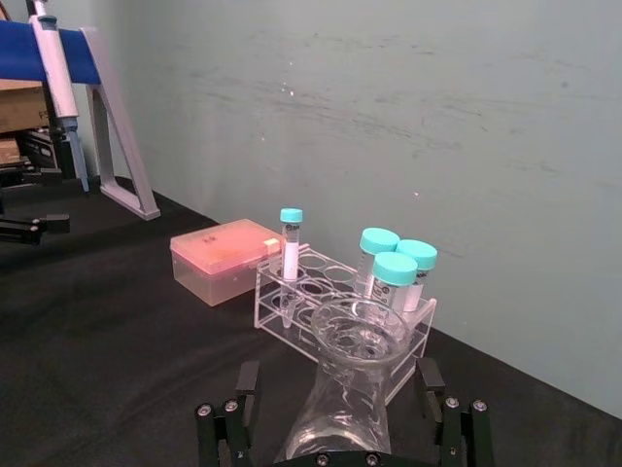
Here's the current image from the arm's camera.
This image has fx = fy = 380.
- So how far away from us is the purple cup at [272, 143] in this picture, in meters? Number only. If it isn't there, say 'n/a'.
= n/a
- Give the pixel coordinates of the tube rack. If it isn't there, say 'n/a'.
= [292, 303]
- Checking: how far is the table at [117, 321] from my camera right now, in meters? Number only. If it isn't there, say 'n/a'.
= 0.387
